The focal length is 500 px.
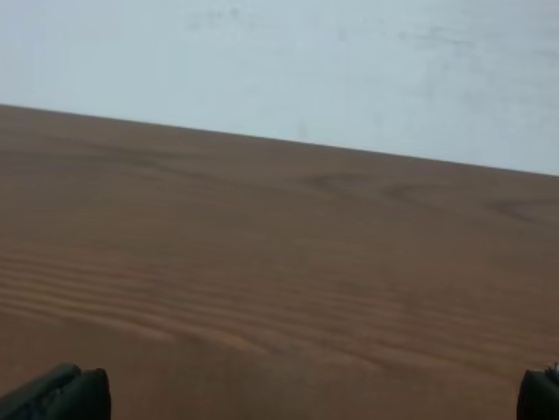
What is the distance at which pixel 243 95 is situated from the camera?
1.989ft

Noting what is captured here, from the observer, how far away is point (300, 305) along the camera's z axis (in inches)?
14.29

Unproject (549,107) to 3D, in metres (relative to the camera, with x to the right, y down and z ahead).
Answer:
(0.314, -0.119, 0.551)

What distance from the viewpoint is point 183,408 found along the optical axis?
0.930 ft

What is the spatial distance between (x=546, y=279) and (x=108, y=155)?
1.502ft

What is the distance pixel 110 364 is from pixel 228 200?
0.711 feet

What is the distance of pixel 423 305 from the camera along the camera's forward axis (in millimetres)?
369

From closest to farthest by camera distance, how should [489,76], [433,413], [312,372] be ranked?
1. [433,413]
2. [312,372]
3. [489,76]

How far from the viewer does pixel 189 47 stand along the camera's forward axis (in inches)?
23.20

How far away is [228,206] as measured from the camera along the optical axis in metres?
0.479

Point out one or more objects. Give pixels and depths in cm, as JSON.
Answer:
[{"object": "white wall", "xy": [360, 35], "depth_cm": 55.0}]

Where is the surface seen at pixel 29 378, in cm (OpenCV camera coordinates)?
(-14.6, 9.8, 29.7)

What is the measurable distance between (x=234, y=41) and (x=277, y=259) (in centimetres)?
29.1

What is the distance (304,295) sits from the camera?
1.225 ft

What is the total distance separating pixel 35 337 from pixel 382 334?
228mm

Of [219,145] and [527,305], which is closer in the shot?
[527,305]

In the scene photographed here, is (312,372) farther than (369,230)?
No

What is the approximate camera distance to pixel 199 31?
57.8 centimetres
